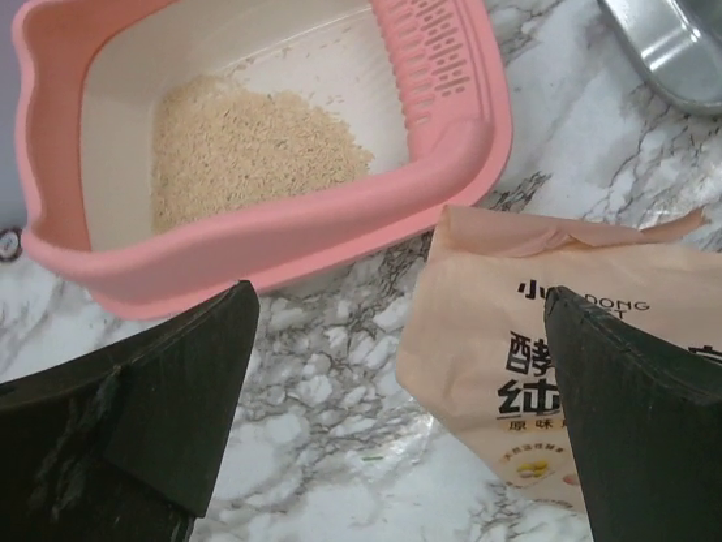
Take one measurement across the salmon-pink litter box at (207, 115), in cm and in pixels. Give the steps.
True span ≈ 34.8 cm
Edge pixels: (19, 163), (495, 43)
Span in pixels = √((495 - 19)² + (163 - 43)²) = 491 px
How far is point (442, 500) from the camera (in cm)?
37.9
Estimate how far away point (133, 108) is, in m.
0.501
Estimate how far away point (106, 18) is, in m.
0.427
